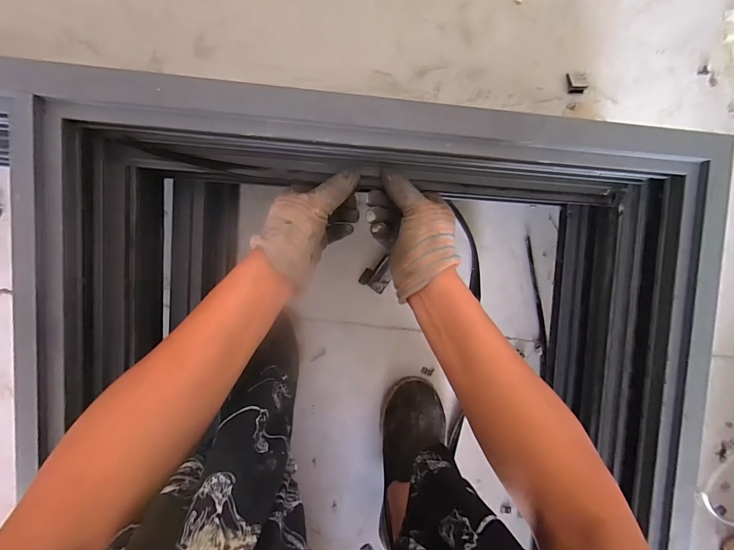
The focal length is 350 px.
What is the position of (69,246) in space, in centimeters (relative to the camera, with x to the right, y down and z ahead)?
(-23.8, -2.3, 28.3)

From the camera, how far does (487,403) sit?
299 mm

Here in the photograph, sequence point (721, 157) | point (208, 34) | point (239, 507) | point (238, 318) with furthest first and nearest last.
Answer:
point (208, 34) → point (721, 157) → point (238, 318) → point (239, 507)

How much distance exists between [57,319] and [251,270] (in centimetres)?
15.1

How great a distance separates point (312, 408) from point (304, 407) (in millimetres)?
11

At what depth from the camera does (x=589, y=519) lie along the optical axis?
24.4cm

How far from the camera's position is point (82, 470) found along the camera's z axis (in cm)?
21.1

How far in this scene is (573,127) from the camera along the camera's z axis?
30.8 cm

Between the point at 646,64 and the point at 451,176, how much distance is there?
0.474 metres

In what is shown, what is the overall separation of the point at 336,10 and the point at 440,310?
449mm

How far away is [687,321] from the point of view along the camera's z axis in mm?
342

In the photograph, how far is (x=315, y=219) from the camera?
32.2cm

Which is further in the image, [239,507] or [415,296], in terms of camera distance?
[415,296]

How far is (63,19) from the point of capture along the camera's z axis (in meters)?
0.457

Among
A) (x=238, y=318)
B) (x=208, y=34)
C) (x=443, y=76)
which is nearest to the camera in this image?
(x=238, y=318)

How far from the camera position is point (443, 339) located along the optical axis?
12.61 inches

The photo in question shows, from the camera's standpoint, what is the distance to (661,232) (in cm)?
36.0

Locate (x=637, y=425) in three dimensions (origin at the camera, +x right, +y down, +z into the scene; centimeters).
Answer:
(29.2, 16.2, 38.2)

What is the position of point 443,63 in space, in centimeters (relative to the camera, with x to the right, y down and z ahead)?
(11.4, -31.6, 52.7)

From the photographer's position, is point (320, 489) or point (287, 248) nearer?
point (287, 248)

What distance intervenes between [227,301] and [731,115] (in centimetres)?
83.4

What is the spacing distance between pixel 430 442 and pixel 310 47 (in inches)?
23.22
